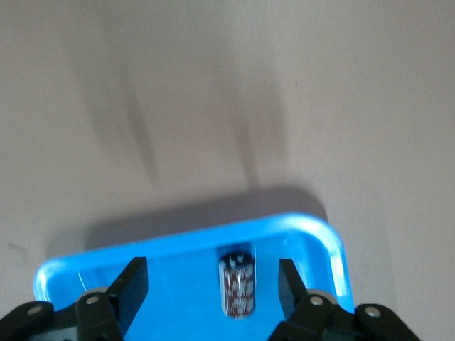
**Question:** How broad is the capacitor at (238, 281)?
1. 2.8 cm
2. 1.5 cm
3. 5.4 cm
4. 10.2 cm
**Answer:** 1.

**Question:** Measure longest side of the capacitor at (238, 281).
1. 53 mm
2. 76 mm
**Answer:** 1.

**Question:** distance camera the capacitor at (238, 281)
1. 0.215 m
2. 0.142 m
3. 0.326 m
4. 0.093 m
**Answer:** 1.

